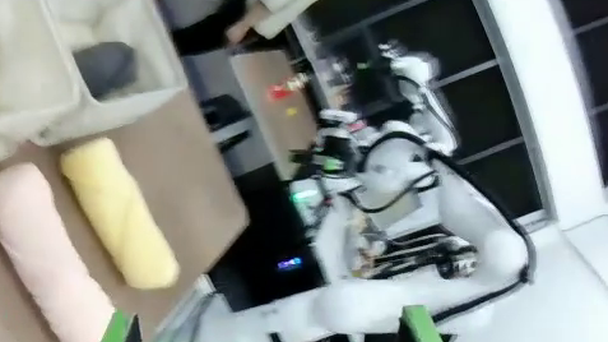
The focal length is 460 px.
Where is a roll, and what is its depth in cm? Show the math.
Pixel: (107, 192)
Opposite edges: (82, 145), (158, 288)
Apparent size = √((158 − 82)² + (288 − 145)²) = 162 px
True size ≈ 21.9 cm
Distance from the camera = focal length × true size / apparent size = 460 × 21.9 / 162 = 62.2 cm
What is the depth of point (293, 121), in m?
2.31
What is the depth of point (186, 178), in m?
0.92
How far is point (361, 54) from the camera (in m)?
4.06
